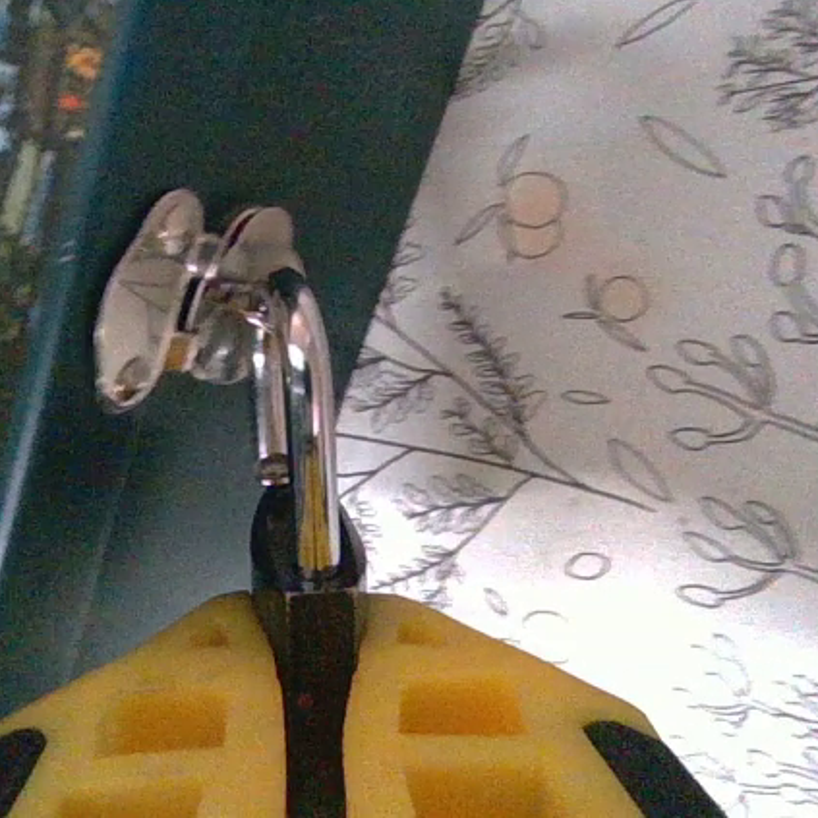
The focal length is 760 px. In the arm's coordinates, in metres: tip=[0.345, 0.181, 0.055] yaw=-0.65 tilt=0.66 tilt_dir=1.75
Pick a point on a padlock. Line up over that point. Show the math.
Padlock: pixel (298, 441)
Where the gripper would land: (431, 556)
Offset right in the image ≈ 0.008 m (as if seen from straight overhead; perspective puts the point's pixel left of the landing spot)
Offset up in the image ≈ 0.027 m
Image right, in the arm's axes = (cos(yaw), sin(yaw)) = (cos(-0.65), sin(-0.65)) = (0.796, -0.605)
Image up, in the arm's axes = (-sin(yaw), cos(yaw)) = (0.605, 0.796)
Move = offset right × image right + offset up × image up = 0.008 × (0.796, -0.605) + 0.027 × (0.605, 0.796) = (0.023, 0.017) m
Target = tip + move = (0.345, 0.181) + (0.023, 0.017) = (0.368, 0.198) m
Distance to move = √(0.023² + 0.017²) = 0.029 m
Lined up before the move (within 0.02 m)? 0.029 ≥ 0.02, so no
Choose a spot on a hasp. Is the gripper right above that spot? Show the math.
Hasp: pixel (173, 296)
Where the gripper would land: (431, 556)
Offset right in the image ≈ 0.000 m
Offset up in the image ≈ 0.041 m
Image right, in the arm's axes = (cos(yaw), sin(yaw)) = (cos(-0.65), sin(-0.65)) = (0.796, -0.605)
Image up, in the arm's axes = (-sin(yaw), cos(yaw)) = (0.605, 0.796)
Move = offset right × image right + offset up × image up = 0.000 × (0.796, -0.605) + 0.041 × (0.605, 0.796) = (0.025, 0.033) m
Target = tip + move = (0.345, 0.181) + (0.025, 0.033) = (0.370, 0.214) m
Distance to move = √(0.025² + 0.033²) = 0.041 m
Lined up (within 0.02 m)? 0.041 ≥ 0.02, so no
